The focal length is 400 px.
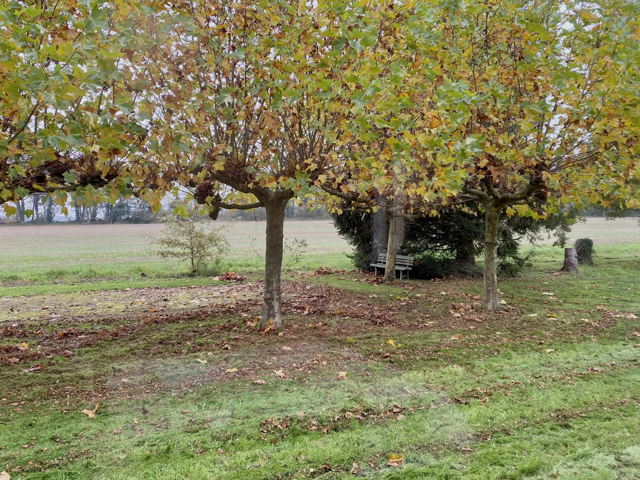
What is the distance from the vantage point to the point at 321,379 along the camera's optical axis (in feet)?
15.9

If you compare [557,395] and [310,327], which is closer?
[557,395]

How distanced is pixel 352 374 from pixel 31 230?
42.0 meters

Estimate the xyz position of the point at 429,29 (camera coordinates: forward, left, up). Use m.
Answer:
(5.23, -1.41, 2.72)

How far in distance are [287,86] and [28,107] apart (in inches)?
100

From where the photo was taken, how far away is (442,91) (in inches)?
181

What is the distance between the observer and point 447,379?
497cm

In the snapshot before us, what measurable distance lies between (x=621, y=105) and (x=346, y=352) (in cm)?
503

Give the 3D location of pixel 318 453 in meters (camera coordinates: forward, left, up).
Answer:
(3.34, 0.02, -1.76)

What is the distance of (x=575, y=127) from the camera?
20.4ft

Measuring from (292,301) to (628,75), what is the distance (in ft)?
23.9

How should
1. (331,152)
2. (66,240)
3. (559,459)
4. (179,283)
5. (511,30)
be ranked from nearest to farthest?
(559,459), (331,152), (511,30), (179,283), (66,240)

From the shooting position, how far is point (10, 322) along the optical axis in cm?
760

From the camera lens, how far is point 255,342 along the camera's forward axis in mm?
6191

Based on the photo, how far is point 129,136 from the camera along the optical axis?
14.8 ft

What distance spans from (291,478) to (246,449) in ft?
1.77

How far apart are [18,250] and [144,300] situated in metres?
19.1

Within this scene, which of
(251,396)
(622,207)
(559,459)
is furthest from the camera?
(622,207)

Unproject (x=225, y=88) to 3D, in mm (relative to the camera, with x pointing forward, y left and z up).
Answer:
(4472, 1056, 1690)

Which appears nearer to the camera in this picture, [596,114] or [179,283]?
[596,114]

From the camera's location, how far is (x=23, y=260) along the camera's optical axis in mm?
18867

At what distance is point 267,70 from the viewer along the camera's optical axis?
16.6ft

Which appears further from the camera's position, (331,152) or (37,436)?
(331,152)
